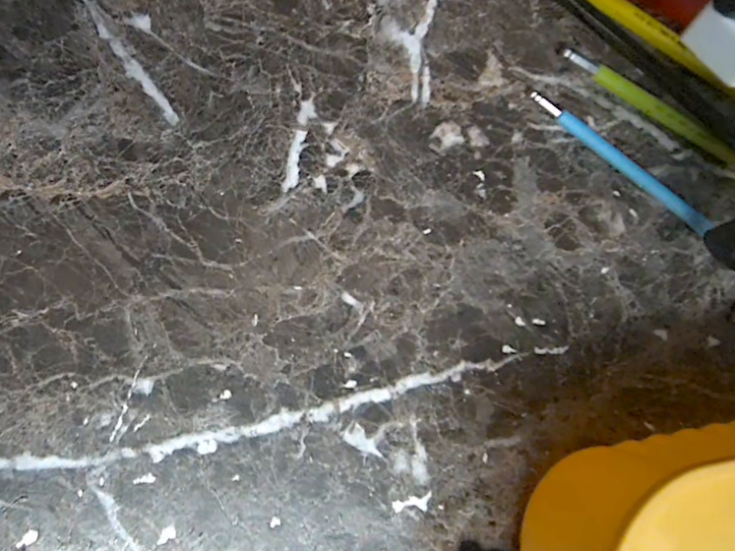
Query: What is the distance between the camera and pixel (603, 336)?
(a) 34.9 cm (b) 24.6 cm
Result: a
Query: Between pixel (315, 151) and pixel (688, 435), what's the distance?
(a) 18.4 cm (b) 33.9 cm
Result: a
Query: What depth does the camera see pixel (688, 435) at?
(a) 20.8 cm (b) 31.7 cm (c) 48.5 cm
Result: b
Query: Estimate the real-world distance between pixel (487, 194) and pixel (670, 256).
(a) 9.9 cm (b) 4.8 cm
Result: a
